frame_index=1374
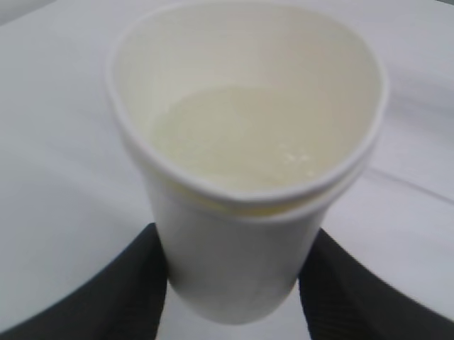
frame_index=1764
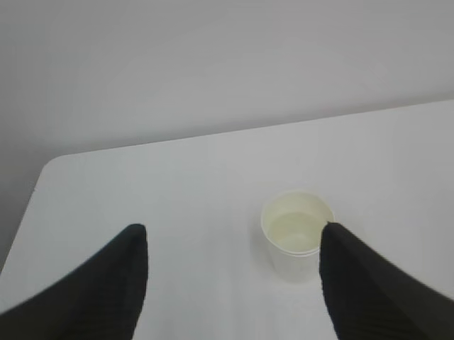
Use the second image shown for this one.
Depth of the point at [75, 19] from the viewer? About 17.4 in from the camera.
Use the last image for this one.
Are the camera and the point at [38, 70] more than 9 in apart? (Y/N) Y
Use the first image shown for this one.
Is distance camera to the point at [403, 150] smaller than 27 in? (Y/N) Y
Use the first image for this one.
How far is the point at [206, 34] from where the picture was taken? About 4.6 in from the camera.
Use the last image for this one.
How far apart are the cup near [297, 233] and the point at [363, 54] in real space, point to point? I'd say 11.1 in.
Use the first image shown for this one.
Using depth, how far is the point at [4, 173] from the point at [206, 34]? Around 8.4 in.
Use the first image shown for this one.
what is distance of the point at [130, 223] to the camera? I'd estimate 9.2 in.
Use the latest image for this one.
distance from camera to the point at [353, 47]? The depth is 19.7 in.
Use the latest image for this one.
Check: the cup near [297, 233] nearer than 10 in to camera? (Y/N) N
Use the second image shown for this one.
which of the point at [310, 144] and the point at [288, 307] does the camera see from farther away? The point at [310, 144] is farther.
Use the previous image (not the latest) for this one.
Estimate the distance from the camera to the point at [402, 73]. Roughly 15.0 in from the viewpoint.
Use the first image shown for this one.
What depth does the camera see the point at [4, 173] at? About 10.0 in.
